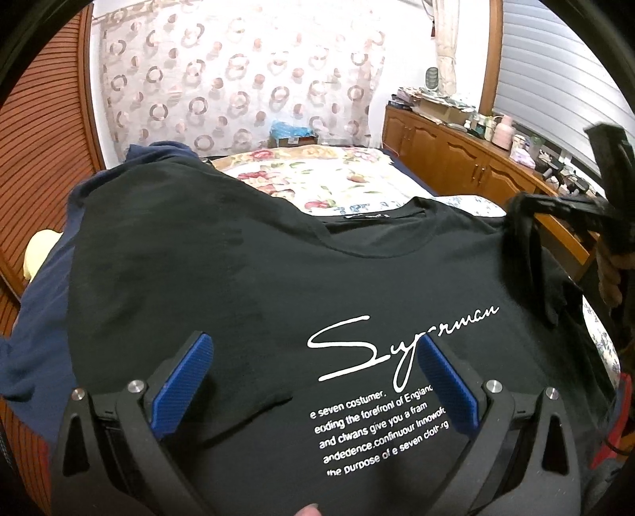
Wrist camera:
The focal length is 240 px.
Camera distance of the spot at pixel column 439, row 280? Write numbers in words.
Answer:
Twenty-two centimetres.
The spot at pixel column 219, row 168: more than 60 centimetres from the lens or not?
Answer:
Yes.
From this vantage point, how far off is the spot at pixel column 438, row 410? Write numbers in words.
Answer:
Thirteen centimetres.
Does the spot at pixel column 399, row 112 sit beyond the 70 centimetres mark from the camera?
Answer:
Yes.
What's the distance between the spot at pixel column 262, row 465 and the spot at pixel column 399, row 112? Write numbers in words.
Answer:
Two hundred nineteen centimetres.
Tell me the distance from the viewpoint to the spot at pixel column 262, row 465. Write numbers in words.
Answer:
Ten centimetres.
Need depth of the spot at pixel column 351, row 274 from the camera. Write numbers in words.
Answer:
Twenty-two centimetres.
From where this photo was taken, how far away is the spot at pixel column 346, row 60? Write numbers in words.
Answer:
One hundred thirty-nine centimetres.
